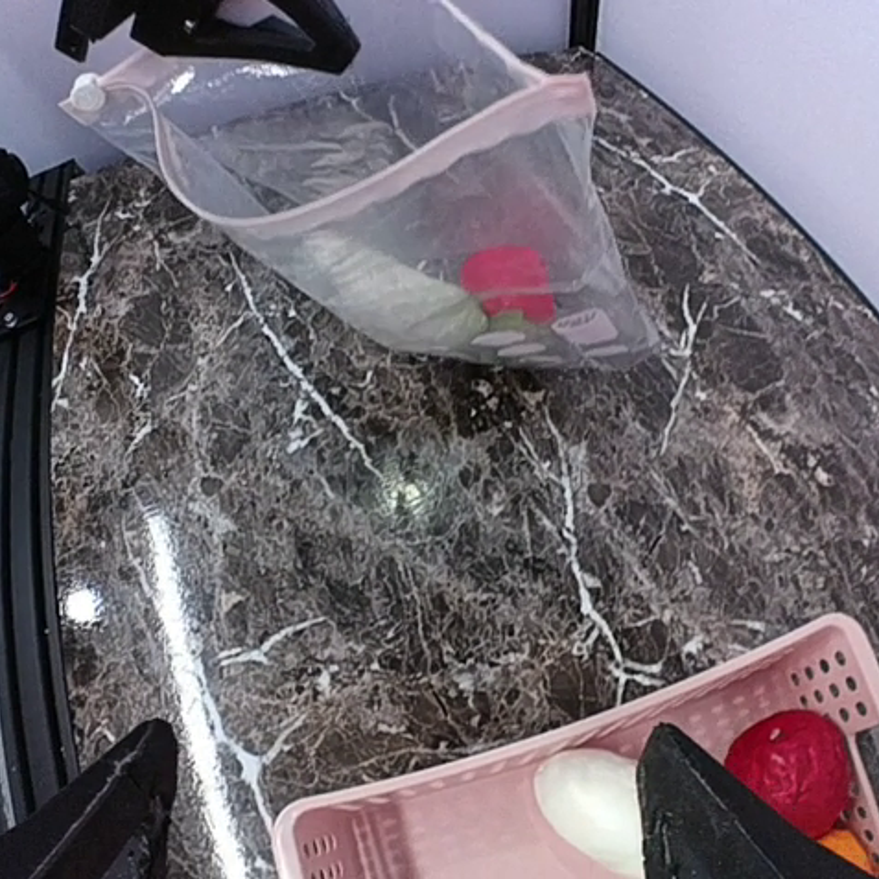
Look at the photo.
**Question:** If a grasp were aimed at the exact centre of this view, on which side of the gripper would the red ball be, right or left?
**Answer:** Right

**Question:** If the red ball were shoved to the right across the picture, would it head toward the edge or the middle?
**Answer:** The edge

